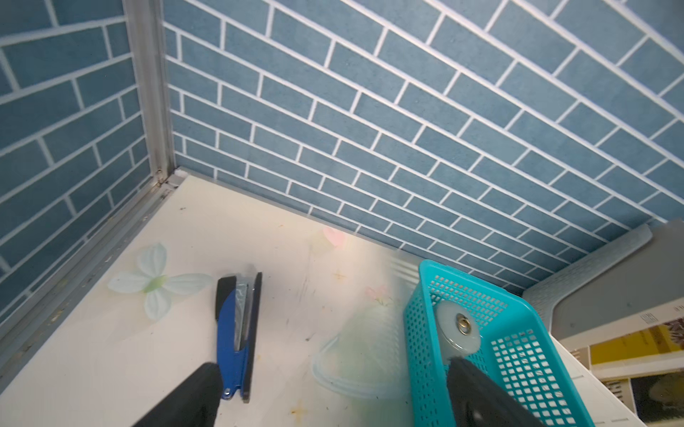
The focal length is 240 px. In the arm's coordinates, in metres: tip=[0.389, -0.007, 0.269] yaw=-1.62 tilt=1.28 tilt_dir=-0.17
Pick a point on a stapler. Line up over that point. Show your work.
Stapler: pixel (238, 333)
Spot straight below the gripper: below the picture
Gap right in the picture ≈ -0.035 m
Gap up in the picture ≈ 0.100 m
Picture right, in the arm's axes = (cos(yaw), sin(yaw)) = (cos(-1.62), sin(-1.62)) = (-0.049, -0.999)
Picture up, in the arm's axes = (-sin(yaw), cos(yaw)) = (0.999, -0.049)
Move = gap right · picture right + gap up · picture up = -0.035 · (-0.049, -0.999) + 0.100 · (0.999, -0.049) = (0.102, 0.030) m
Goal = tip + move = (0.389, -0.007) + (0.102, 0.030) = (0.491, 0.023) m
Length of the move = √(0.102² + 0.030²) = 0.106 m
Already lined up (within 0.02 m)? 0.106 ≥ 0.02, so no
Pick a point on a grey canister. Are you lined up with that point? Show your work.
Grey canister: pixel (457, 333)
Spot straight below the gripper: below the picture
Gap right in the picture ≈ 0.269 m
Gap up in the picture ≈ 0.119 m
Picture right, in the arm's axes = (cos(yaw), sin(yaw)) = (cos(-1.62), sin(-1.62)) = (-0.049, -0.999)
Picture up, in the arm's axes = (-sin(yaw), cos(yaw)) = (0.999, -0.049)
Move = gap right · picture right + gap up · picture up = 0.269 · (-0.049, -0.999) + 0.119 · (0.999, -0.049) = (0.106, -0.275) m
Goal = tip + move = (0.389, -0.007) + (0.106, -0.275) = (0.495, -0.282) m
Length of the move = √(0.106² + (-0.275)²) = 0.295 m
Lined up (within 0.02 m)? 0.295 ≥ 0.02, so no
